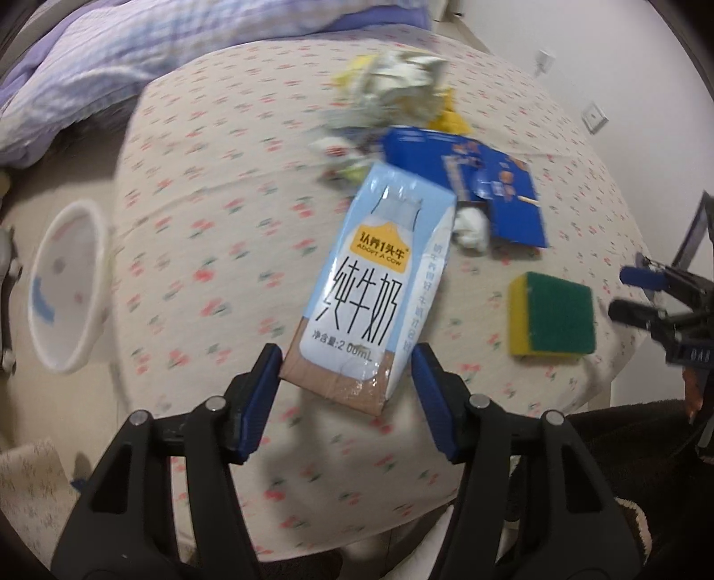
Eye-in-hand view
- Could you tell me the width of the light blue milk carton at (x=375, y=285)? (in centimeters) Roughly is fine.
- Something like 5 centimeters.
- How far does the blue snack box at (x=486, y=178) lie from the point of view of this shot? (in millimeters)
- I'd say 188 millimeters.
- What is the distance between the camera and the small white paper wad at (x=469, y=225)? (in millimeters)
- Depth: 188 millimeters.
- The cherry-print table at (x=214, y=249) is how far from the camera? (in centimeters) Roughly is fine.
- About 18 centimeters from the camera.
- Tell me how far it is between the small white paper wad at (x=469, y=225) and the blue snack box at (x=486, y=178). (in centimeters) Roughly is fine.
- Around 5 centimeters, point to point.
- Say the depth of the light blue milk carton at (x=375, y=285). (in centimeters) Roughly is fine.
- Roughly 11 centimeters from the viewpoint.
